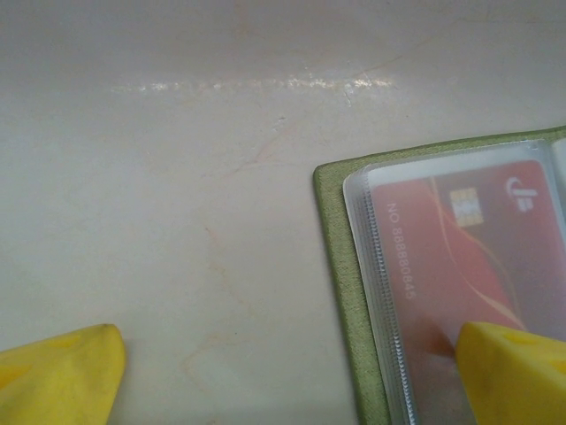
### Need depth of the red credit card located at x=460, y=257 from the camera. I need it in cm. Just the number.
10

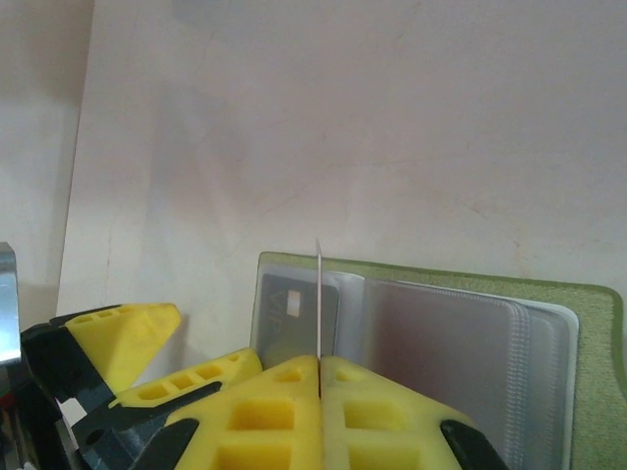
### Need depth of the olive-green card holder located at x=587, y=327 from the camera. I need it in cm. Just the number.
10

